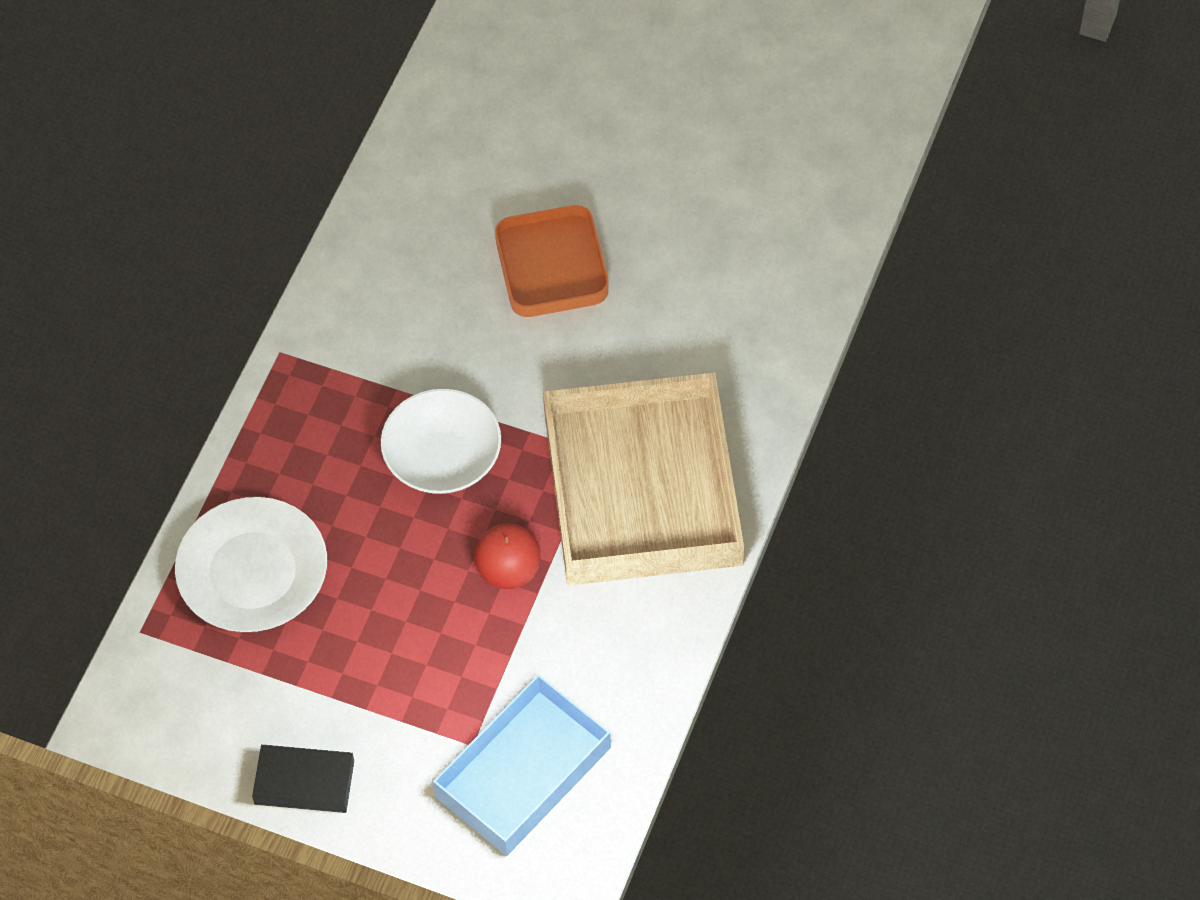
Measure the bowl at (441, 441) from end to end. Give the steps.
Real size ≈ 14.5 cm
Edge pixels: (381, 441), (500, 441)
Apparent size = 500 - 381 = 119 px
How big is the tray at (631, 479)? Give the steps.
Real size ≈ 21.7 cm
Edge pixels: (554, 489), (730, 467)
Apparent size = √((730 - 554)² + (489 - 467)²) = 177 px
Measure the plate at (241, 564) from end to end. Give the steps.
Real size ≈ 18.1 cm
Edge pixels: (175, 564), (326, 564)
Apparent size = 326 - 175 = 151 px
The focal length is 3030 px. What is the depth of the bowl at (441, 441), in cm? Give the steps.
Depth = focal length × real size / apparent size = 3030 × 14.5 / 119 = 369.2 cm
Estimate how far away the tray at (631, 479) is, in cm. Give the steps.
Depth = focal length × real size / apparent size = 3030 × 21.7 / 177 = 371.5 cm
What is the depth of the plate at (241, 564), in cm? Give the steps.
Depth = focal length × real size / apparent size = 3030 × 18.1 / 151 = 363.2 cm
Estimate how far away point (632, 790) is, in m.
3.492
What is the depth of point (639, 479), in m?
3.692
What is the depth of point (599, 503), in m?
3.676
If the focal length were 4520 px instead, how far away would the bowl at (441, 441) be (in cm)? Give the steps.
Depth = focal length × real size / apparent size = 4520 × 14.5 / 119 = 550.8 cm
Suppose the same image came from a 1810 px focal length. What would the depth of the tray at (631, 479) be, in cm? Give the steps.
Depth = focal length × real size / apparent size = 1810 × 21.7 / 177 = 221.9 cm
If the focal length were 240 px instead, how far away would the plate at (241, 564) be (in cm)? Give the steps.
Depth = focal length × real size / apparent size = 240 × 18.1 / 151 = 28.8 cm
